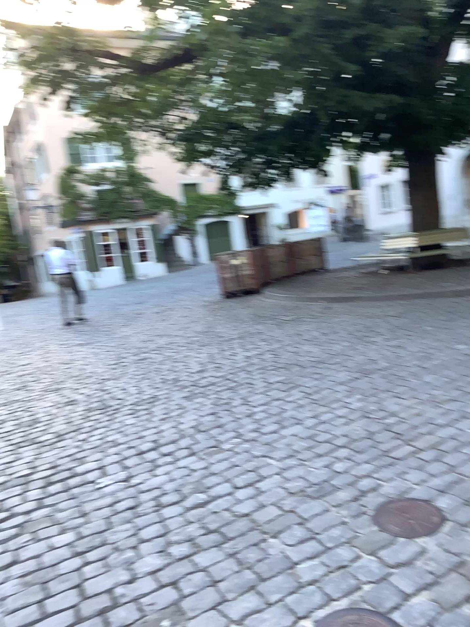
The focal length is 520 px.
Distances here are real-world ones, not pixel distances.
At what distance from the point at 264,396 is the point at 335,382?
24.3 inches

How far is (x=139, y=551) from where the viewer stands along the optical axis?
7.56 feet

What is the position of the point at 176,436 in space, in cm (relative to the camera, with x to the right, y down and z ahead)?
(-40, 89, 358)

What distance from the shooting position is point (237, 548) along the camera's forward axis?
2205mm

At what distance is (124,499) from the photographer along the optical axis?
279 centimetres

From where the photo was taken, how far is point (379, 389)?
3.96m

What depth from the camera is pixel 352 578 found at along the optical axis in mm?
1923

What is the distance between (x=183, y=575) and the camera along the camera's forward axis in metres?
2.08

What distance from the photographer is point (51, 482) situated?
312 centimetres

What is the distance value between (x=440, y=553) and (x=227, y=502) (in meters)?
1.03

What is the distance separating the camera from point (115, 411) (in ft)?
14.2

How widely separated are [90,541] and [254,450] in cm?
111

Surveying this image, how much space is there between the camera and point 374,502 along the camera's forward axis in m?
2.41

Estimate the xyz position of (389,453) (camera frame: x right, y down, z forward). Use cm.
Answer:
(87, 82, 289)

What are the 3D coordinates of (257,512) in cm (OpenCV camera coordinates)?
(11, 98, 247)

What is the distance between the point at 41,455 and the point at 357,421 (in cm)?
216
